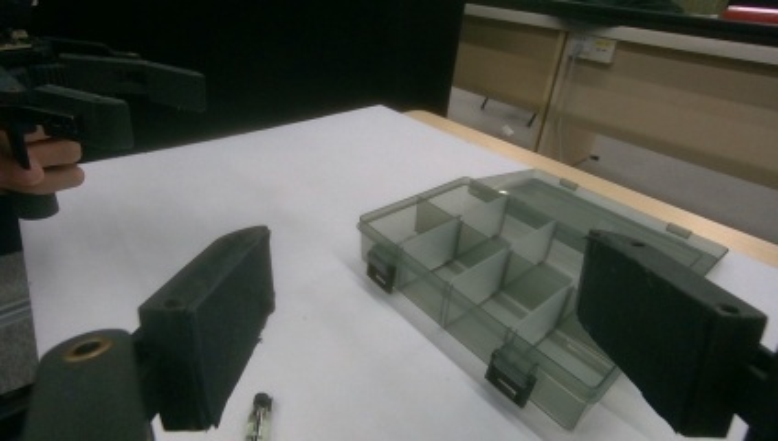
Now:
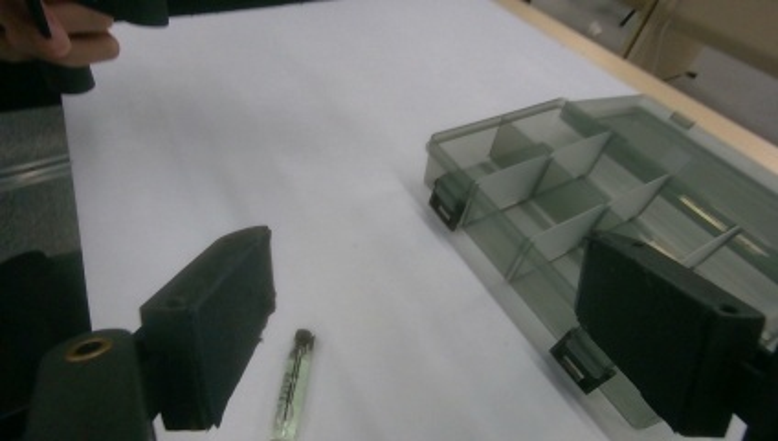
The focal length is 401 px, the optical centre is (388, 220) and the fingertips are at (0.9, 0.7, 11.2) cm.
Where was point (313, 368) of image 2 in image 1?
[273, 427]
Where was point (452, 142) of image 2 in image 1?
[379, 221]
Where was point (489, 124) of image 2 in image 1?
[408, 202]
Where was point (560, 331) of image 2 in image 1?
[491, 359]
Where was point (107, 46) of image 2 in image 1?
[74, 175]
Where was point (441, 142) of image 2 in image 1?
[369, 221]
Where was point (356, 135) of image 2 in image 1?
[298, 228]
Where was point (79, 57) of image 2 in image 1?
[49, 186]
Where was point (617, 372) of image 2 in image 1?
[538, 378]
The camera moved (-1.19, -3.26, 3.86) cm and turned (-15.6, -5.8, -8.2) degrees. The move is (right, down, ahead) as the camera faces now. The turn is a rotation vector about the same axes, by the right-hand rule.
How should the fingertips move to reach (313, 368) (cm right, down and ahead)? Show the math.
Match in image 1: (273, 427)
Lens distortion: small
Corrected for the turn = (273, 427) rotated by (15.6, 5.8, 8.2) degrees = (306, 287)
Shift in y = 287 - 368 = -81 px
Pixels from centre = 287 - 220 = 67 px
Depth = (focal length × move down - pixels from centre × move ahead) / shift = (401 × (-3.26) - 67 × 3.86) / (-81) = (-1307.26 - 258.62) / (-81) = -1565.88 / (-81) = 19.3 cm
Right of the camera = (x - centre x) × depth / focal length = (313 - 388) × 19.3 / 401 = -3.6 cm
Down from the camera = (y - centre y) × depth / focal length = (368 - 220) × 19.3 / 401 = 7.1 cm
Offset = (right, down, depth) - fingertips = (-3.6, 7.1, 19.3) - (0.9, 0.7, 11.2) = (-4.5, 6.4, 8.1) cm
Would the fingertips close on that exact spot? no
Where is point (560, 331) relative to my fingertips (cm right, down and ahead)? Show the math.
Match in image 1: (491, 359)
Lens distortion: small
Corrected for the turn = (491, 359) rotated by (15.6, 5.8, 8.2) degrees = (515, 263)
Shift in y = 263 - 331 = -68 px
Pixels from centre = 263 - 220 = 43 px
Depth = (focal length × move down - pixels from centre × move ahead) / shift = (401 × (-3.26) - 43 × 3.86) / (-68) = (-1307.26 - 165.98) / (-68) = -1473.24 / (-68) = 21.7 cm
Right of the camera ≈ 9.5 cm
Down from the camera ≈ 6.1 cm
Offset = (right, down, depth) - fingertips = (9.5, 6.1, 21.7) - (0.9, 0.7, 11.2) = (8.6, 5.4, 10.5) cm
Would the fingertips close on that exact spot? no
